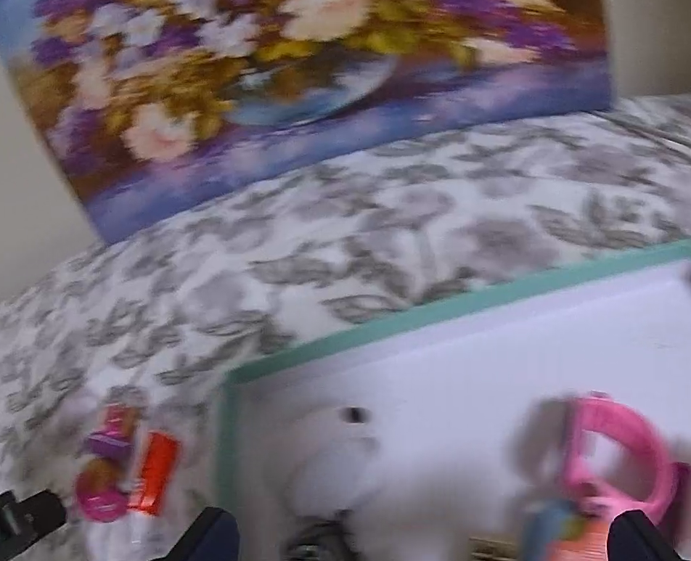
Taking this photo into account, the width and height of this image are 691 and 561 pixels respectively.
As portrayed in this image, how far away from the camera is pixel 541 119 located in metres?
0.377

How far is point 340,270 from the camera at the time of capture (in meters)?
0.314

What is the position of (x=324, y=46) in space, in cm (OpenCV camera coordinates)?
(-2.6, -21.4, 36.6)

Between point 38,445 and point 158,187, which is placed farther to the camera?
point 158,187

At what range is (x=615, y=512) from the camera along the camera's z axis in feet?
0.403

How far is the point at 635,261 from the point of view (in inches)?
8.18

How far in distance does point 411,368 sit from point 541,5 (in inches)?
13.14

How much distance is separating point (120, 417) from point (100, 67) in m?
0.352

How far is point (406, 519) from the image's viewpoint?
0.597 feet

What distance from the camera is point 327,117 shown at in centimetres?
40.9

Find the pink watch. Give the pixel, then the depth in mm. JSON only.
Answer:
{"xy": [617, 450], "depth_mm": 167}

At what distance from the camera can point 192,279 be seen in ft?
1.240

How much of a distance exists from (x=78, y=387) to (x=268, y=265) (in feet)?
0.701

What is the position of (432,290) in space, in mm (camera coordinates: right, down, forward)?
(53, 6, 273)

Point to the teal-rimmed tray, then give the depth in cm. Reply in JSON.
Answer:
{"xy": [469, 298], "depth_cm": 22.3}

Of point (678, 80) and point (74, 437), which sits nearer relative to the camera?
point (74, 437)

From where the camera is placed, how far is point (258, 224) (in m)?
0.395

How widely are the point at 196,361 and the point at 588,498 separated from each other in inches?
10.50

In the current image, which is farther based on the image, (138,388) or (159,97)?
(159,97)
